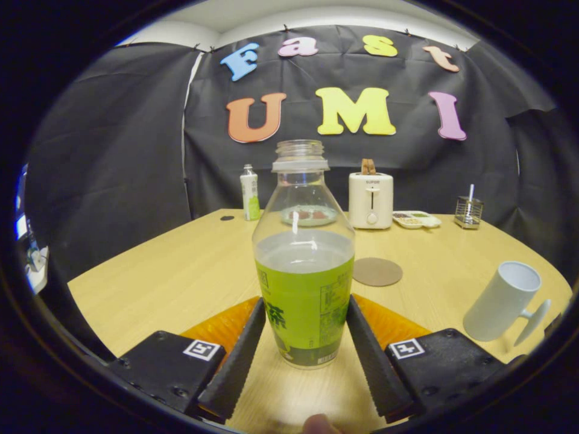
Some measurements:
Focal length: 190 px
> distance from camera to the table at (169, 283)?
Somewhere near 290 millimetres.
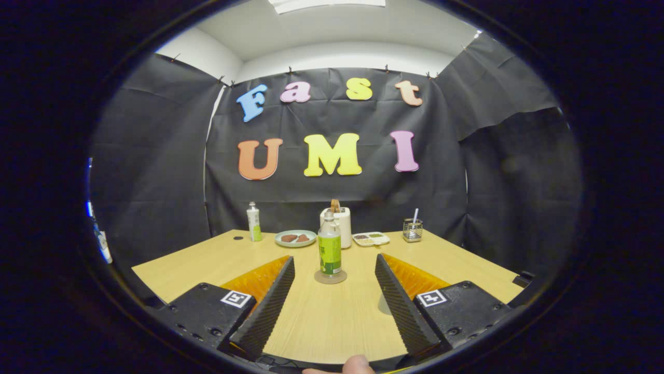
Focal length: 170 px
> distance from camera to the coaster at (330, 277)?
Somewhere near 405 millimetres.
